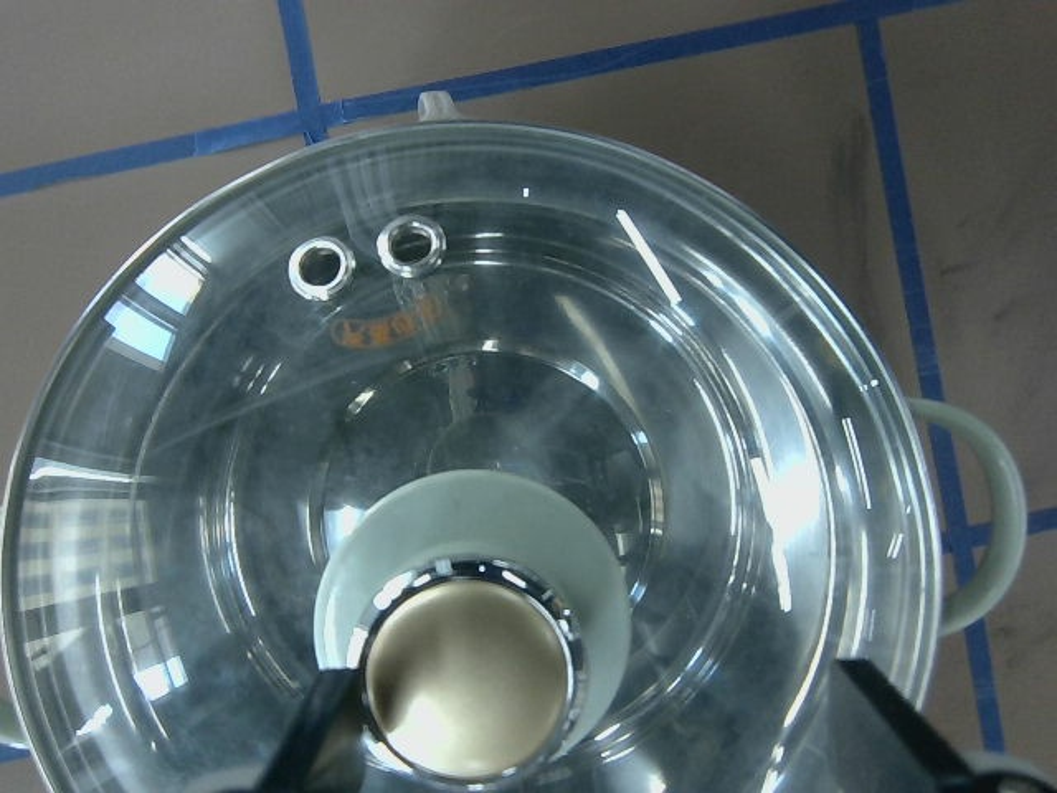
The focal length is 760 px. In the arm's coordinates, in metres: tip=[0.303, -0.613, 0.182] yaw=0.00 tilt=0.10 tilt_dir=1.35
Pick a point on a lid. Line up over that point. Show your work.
Lid: pixel (243, 321)
Going straight down, the gripper lands at: (590, 678)
Offset right in the picture ~ -0.086 m
Offset up in the picture ~ 0.080 m
Picture right, in the arm's axes = (cos(yaw), sin(yaw)) = (cos(0.00), sin(0.00)) = (1.000, 0.000)
Picture up, in the arm's axes = (-sin(yaw), cos(yaw)) = (0.000, 1.000)
Move = offset right * picture right + offset up * picture up = -0.086 * (1.000, 0.000) + 0.080 * (0.000, 1.000) = (-0.086, 0.080) m
Target = tip + move = (0.303, -0.613) + (-0.086, 0.080) = (0.217, -0.533) m
Length of the move = sqrt((-0.086)**2 + 0.080**2) = 0.117 m
Lined up before the move (within 0.02 m)? 0.117 >= 0.02, so no
